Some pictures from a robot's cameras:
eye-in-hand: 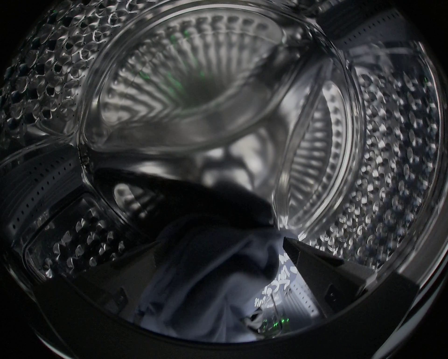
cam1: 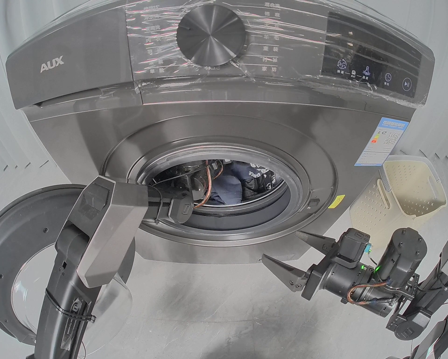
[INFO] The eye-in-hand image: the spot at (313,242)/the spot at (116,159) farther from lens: The spot at (313,242)
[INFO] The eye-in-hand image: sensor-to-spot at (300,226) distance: 23.4 centimetres
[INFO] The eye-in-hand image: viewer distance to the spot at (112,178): 14.9 centimetres
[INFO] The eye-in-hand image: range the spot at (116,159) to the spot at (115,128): 4.3 centimetres
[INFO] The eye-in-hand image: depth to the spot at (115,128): 11.6 centimetres
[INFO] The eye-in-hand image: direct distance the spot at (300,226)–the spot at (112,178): 37.5 centimetres
